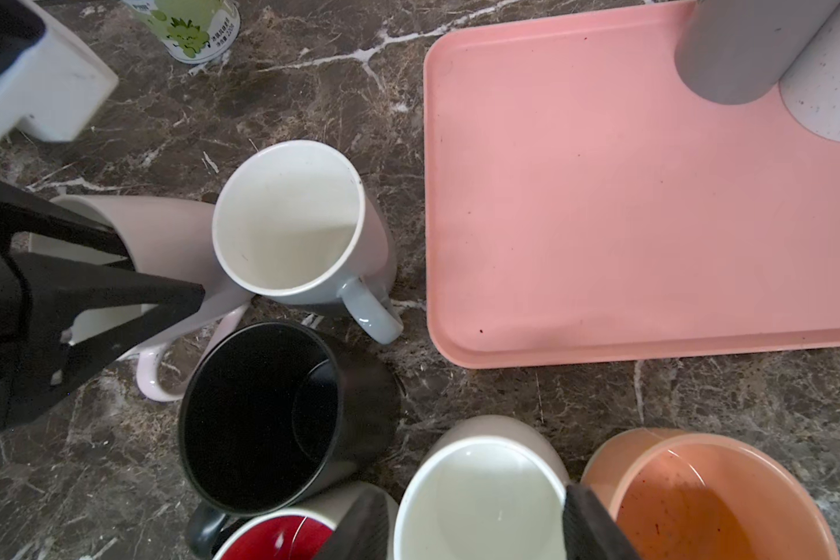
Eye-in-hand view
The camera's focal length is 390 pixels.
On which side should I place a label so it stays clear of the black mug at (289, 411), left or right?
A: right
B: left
A
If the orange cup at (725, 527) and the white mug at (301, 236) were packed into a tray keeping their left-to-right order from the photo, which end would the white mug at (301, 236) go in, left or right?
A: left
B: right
A
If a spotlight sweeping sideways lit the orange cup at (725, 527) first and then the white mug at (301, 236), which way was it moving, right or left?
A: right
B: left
B
